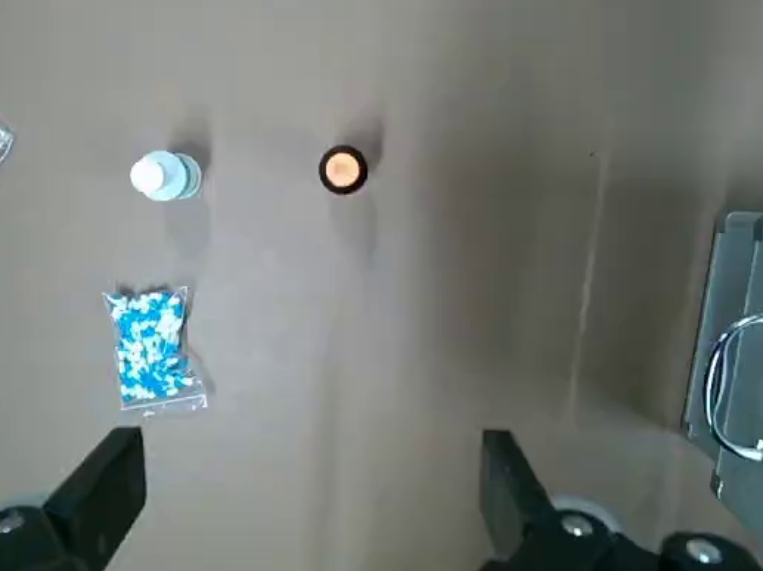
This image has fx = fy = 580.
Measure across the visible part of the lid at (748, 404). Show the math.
Actual size ~ 28.2 cm
Edge pixels: (748, 210), (748, 527)
Size in the image = 527 - 210 = 317 px
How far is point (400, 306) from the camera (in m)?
0.608
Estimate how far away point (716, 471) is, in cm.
51.7
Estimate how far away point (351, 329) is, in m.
0.612
